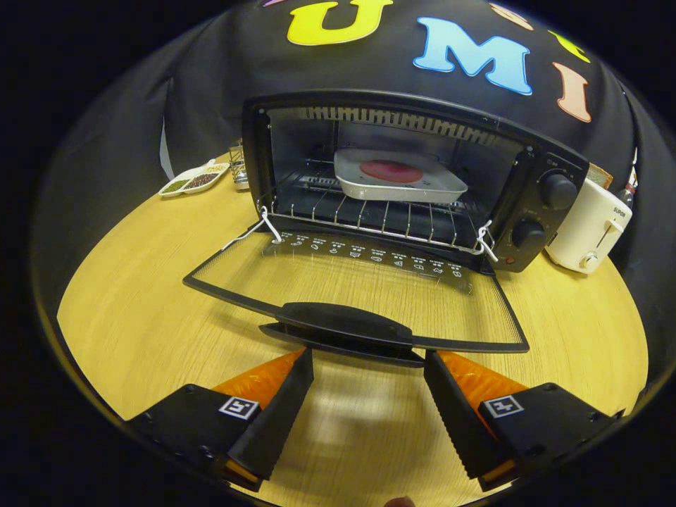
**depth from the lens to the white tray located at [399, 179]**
Approx. 24.7 centimeters

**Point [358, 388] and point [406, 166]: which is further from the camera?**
Point [406, 166]

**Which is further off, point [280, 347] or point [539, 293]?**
Point [539, 293]

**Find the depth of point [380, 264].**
Approx. 23.4 centimeters

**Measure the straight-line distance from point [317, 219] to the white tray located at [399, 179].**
Approx. 10.8 centimeters

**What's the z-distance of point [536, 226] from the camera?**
Approx. 16.1 centimeters

